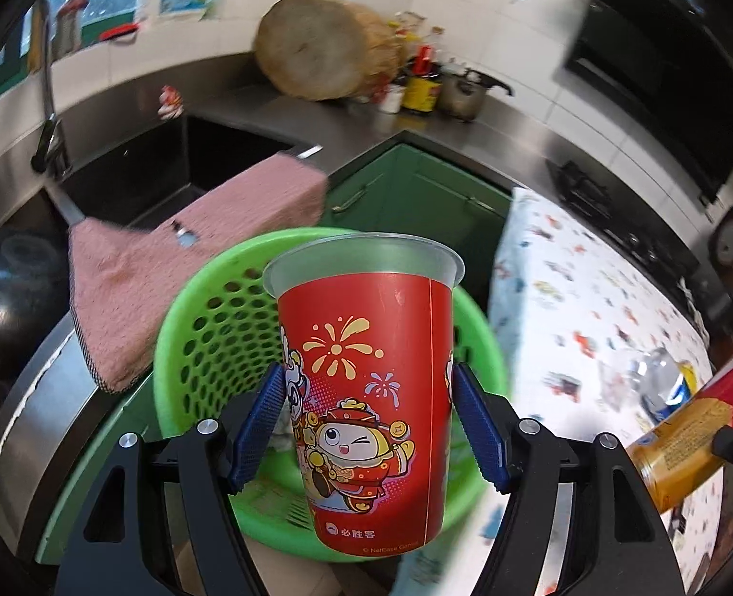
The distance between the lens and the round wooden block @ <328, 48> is 50.2 centimetres.
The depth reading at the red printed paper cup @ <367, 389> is 9.1 centimetres.
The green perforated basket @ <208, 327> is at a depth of 22.9 centimetres.
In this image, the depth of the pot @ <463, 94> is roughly 73.2 centimetres.
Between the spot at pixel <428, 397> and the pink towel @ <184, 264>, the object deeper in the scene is the pink towel @ <184, 264>.
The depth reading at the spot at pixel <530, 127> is 86.8 centimetres.
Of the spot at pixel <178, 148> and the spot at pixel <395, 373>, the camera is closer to the spot at pixel <395, 373>.
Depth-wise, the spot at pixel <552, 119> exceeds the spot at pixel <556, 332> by 52.2 centimetres.
